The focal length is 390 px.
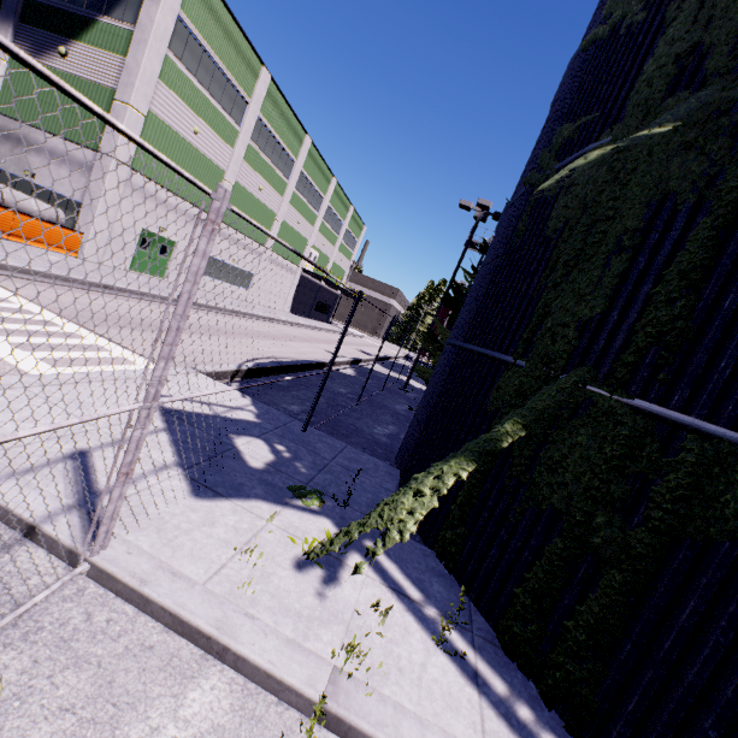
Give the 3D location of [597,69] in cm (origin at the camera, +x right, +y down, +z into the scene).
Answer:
(357, -469, 614)

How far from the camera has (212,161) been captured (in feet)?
79.5

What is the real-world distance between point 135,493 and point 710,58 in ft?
24.2

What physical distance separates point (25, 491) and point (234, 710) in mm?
2559

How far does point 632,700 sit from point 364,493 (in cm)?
383

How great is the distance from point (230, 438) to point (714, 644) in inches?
227

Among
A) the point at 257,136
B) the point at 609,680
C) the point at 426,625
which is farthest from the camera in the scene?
the point at 257,136

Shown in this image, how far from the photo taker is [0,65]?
19.1m

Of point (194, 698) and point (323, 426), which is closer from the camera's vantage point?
point (194, 698)

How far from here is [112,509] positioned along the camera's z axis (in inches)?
116

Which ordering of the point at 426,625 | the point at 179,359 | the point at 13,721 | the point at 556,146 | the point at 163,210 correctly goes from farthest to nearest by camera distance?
the point at 163,210 → the point at 179,359 → the point at 556,146 → the point at 426,625 → the point at 13,721

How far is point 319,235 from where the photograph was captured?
43.5 m

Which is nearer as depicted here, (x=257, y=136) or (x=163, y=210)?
(x=163, y=210)

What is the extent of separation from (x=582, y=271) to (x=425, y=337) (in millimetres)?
13489

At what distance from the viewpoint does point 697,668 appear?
2.85 meters

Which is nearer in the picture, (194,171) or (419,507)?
(419,507)

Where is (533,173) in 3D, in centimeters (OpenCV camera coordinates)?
(291, -345, 691)

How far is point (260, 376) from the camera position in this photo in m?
11.8

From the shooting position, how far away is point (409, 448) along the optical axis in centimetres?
773

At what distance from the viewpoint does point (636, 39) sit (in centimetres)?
535

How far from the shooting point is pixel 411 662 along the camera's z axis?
331 centimetres

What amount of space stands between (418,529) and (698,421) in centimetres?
393

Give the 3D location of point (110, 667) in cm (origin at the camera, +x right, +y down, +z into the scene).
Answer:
(-168, 194, 245)
